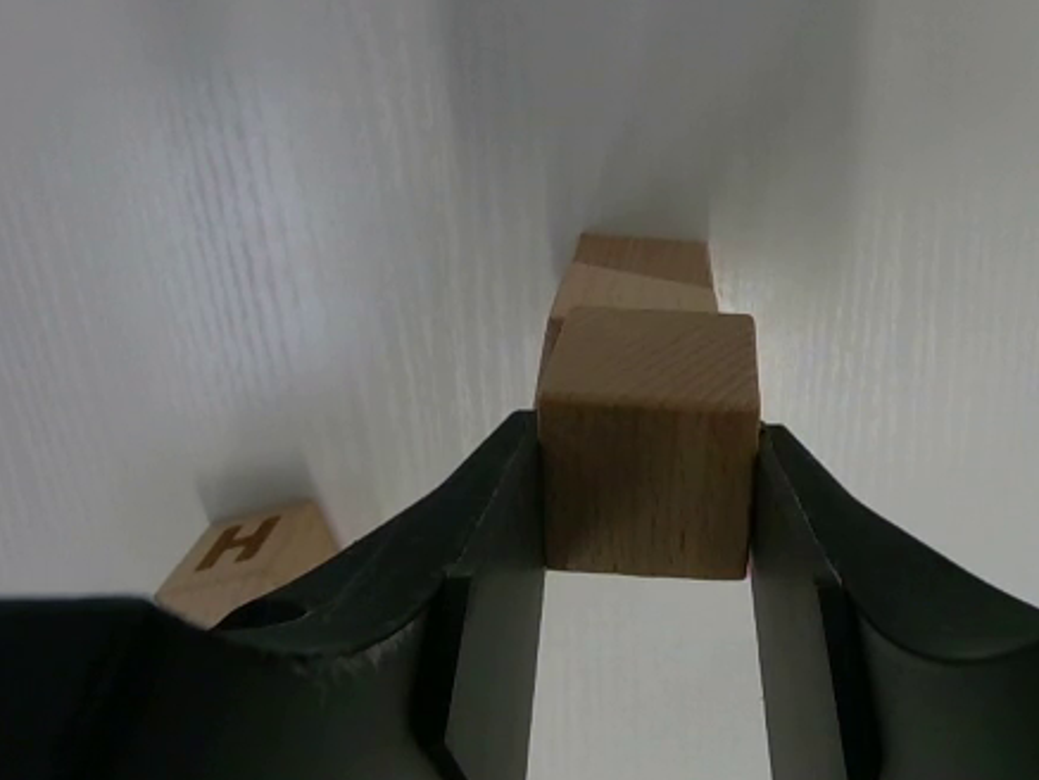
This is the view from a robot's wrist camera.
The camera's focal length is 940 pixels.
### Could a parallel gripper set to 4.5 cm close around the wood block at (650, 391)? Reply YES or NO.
YES

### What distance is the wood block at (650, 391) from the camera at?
0.127 m

